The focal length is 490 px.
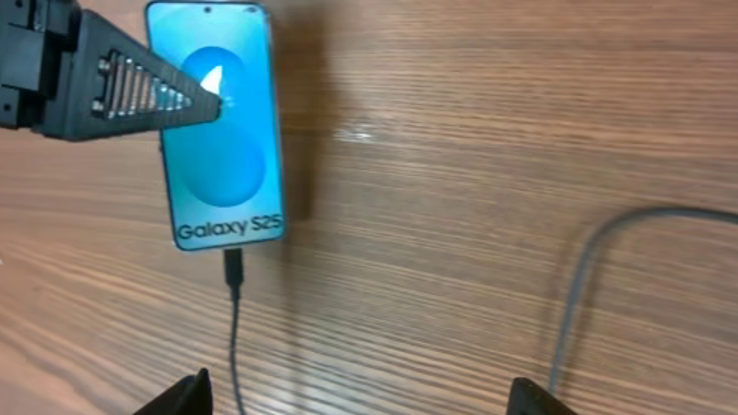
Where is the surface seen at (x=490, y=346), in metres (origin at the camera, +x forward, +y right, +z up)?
(0.281, 0.070, -0.081)

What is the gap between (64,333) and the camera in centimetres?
43.4

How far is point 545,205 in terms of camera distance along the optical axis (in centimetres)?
26.8

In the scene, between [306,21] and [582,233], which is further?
[306,21]

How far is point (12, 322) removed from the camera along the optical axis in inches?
18.31

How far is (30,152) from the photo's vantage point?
0.447m

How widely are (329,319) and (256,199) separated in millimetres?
93

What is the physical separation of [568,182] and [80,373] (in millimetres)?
433

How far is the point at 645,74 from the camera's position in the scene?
24.9 centimetres

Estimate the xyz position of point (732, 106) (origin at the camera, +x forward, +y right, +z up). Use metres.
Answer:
(0.235, 0.172, 0.048)

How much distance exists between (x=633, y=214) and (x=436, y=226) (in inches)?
4.10

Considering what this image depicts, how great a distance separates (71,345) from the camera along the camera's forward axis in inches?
16.94

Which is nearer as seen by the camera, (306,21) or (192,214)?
(192,214)

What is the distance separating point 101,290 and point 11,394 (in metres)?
0.181

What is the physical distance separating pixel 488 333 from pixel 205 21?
24.1 centimetres

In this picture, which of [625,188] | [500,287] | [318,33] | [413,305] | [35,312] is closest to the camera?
[625,188]

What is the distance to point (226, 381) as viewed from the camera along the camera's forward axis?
0.358m

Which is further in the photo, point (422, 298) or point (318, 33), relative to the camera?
point (318, 33)

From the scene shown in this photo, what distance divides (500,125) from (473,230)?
2.42 inches

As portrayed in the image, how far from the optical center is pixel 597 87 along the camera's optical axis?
0.846 ft

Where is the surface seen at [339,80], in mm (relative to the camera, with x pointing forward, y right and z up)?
(317, -19, 82)

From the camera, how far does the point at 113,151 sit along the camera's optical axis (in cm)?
40.2

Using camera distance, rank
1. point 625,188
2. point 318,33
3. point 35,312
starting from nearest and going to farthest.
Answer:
1. point 625,188
2. point 318,33
3. point 35,312
